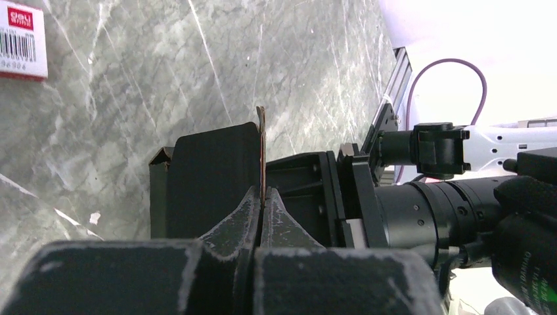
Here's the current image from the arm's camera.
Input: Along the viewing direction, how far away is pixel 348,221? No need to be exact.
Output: about 0.16 m
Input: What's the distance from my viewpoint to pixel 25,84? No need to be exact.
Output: about 0.16 m
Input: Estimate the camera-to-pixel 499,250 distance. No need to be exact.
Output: about 0.14 m
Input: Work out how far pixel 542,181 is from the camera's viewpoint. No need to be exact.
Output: about 0.17 m
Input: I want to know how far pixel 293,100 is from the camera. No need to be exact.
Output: about 0.35 m
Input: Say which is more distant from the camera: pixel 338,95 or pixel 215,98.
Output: pixel 338,95
